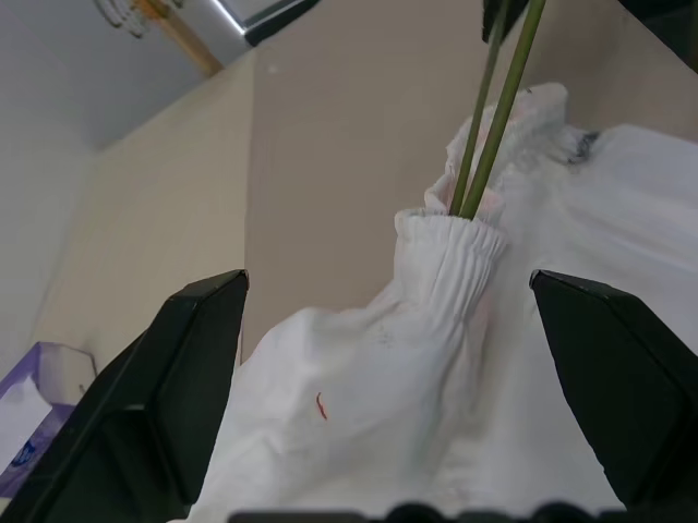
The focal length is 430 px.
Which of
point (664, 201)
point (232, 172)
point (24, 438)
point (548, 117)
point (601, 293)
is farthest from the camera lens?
point (232, 172)

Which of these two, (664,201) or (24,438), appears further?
(24,438)

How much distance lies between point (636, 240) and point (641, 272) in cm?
1.9

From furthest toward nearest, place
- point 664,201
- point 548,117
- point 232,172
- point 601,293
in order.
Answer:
point 232,172 → point 548,117 → point 664,201 → point 601,293

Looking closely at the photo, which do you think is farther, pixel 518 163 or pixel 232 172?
pixel 232 172

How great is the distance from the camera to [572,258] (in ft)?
0.791

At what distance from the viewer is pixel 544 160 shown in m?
0.274

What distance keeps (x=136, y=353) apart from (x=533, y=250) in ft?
0.777

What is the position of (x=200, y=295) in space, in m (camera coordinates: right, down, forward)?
(-0.026, 0.006, 0.079)

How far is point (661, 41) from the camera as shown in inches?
11.30

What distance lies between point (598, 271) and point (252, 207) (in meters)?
0.319

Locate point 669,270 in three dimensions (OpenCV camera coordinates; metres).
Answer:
(0.164, 0.004, 0.215)

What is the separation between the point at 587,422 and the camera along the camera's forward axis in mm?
82

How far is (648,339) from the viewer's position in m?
0.068

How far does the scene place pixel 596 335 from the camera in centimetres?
7.9

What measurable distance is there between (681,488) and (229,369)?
0.079 metres

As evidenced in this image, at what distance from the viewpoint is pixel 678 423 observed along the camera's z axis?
0.199 feet

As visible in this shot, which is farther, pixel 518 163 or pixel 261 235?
pixel 261 235

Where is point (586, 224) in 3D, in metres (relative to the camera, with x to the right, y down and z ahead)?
(0.139, -0.022, 0.246)

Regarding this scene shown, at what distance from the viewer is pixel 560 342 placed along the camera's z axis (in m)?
0.093

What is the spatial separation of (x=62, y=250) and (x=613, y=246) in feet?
2.355

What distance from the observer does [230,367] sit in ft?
0.296

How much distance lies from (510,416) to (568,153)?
165mm
